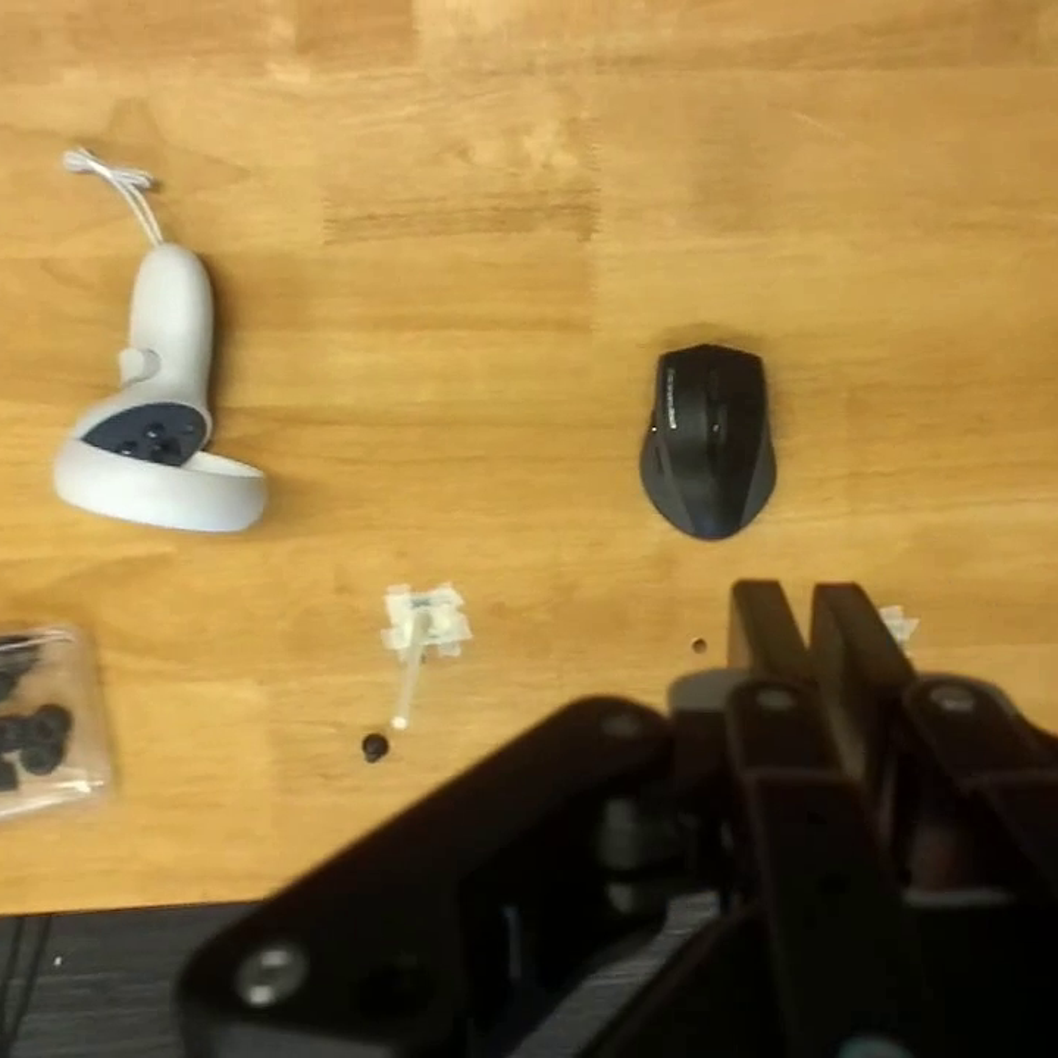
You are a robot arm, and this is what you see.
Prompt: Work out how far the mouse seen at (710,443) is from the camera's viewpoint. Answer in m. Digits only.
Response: 0.550

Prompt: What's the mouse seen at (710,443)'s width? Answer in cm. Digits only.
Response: 6.9

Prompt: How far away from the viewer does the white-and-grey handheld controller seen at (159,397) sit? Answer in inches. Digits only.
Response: 20.3

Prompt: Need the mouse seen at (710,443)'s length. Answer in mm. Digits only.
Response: 102

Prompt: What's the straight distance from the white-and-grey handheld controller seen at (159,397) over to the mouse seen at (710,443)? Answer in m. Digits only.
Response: 0.270

